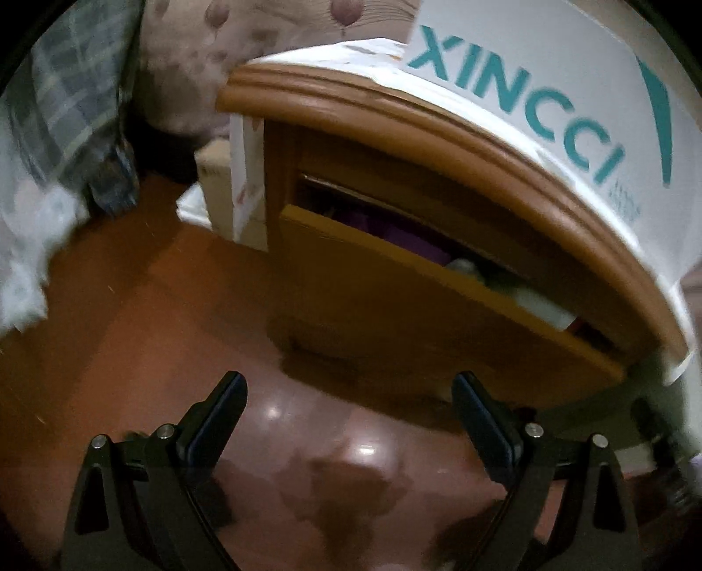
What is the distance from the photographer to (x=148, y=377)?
0.429 metres

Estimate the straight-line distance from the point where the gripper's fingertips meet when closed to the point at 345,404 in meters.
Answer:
0.398

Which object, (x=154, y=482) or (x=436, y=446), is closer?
(x=154, y=482)

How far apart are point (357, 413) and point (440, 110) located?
49.3 centimetres

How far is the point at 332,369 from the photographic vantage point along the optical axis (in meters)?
0.523

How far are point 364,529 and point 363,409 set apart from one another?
0.822 feet

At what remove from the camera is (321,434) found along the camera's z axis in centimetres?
45.4

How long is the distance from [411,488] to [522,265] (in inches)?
18.17

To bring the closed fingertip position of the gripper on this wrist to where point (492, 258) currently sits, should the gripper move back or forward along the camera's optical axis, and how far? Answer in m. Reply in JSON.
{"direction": "forward", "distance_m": 0.065}

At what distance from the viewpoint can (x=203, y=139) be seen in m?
0.512

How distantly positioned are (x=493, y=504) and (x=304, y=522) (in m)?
0.410

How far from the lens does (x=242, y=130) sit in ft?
0.604

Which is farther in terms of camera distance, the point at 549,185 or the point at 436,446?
the point at 436,446

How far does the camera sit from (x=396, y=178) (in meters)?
0.168

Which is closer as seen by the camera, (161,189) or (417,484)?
(417,484)

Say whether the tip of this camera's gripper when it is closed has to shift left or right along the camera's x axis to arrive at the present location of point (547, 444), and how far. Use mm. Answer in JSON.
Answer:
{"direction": "right", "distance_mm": 60}

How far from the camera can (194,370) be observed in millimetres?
462

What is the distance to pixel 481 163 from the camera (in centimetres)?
11.5

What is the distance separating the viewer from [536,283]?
196 mm

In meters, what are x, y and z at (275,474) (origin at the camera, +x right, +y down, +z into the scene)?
(-0.135, 0.317, 0.402)

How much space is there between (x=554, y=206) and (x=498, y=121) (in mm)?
64

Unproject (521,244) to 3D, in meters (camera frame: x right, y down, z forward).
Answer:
(0.128, -0.040, 0.171)

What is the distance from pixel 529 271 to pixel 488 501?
1.820 feet

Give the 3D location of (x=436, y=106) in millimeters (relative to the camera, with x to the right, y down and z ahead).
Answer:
(46, -101, 111)

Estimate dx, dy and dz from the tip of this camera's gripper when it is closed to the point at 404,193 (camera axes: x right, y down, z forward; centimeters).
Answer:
(3.8, -10.8, 4.6)

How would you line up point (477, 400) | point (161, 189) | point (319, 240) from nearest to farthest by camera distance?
point (477, 400) → point (319, 240) → point (161, 189)

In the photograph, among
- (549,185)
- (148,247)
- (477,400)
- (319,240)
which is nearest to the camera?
(477,400)
